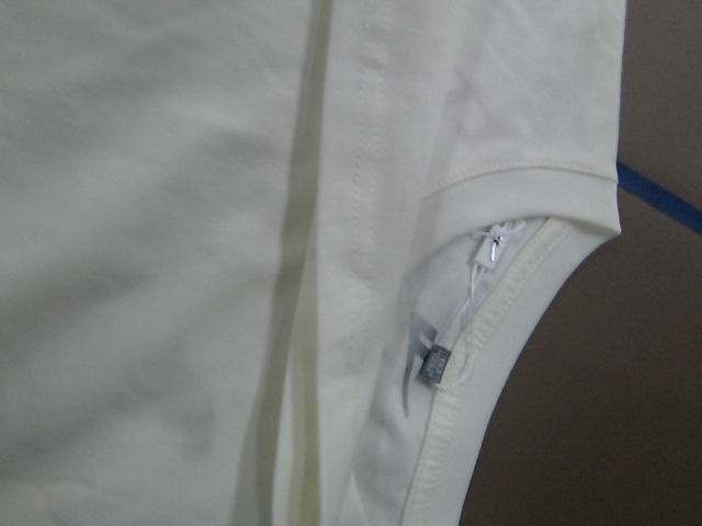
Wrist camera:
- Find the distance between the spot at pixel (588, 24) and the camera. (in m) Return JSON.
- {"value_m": 0.202}
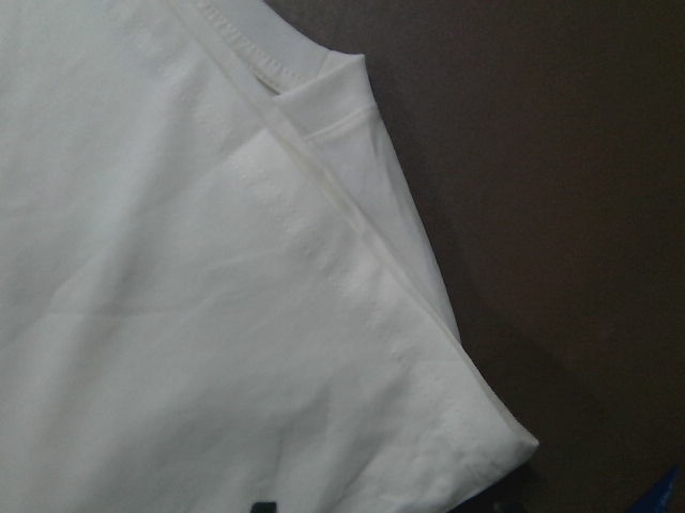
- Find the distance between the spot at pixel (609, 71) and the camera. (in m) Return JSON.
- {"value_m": 0.207}
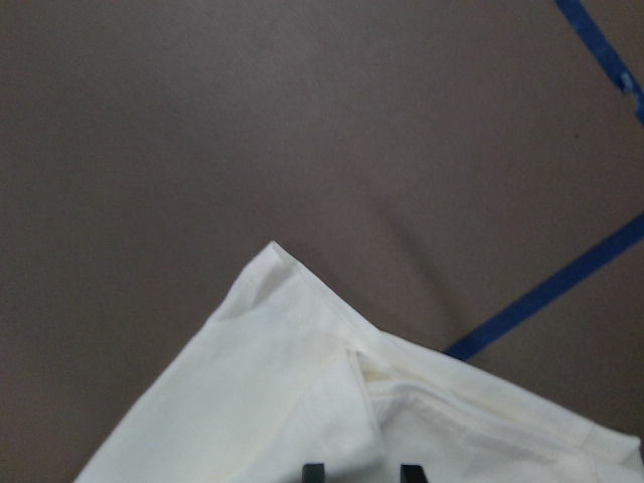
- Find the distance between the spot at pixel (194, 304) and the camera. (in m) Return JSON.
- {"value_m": 0.225}
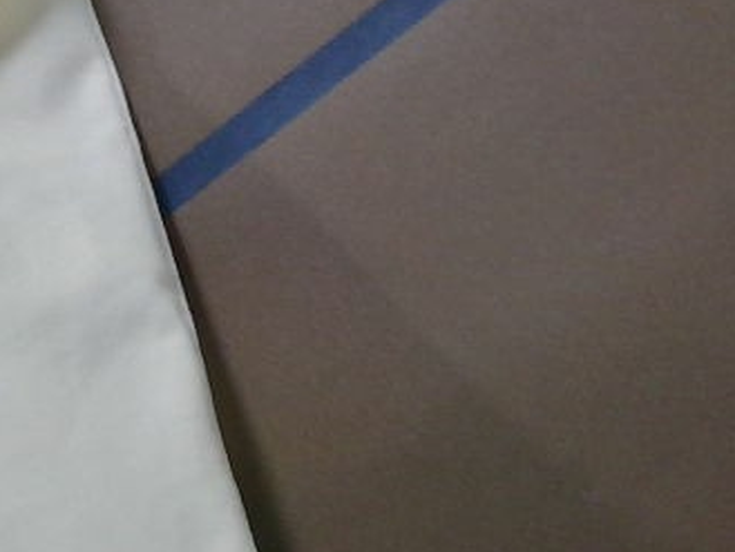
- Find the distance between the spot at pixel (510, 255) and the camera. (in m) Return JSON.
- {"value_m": 0.228}
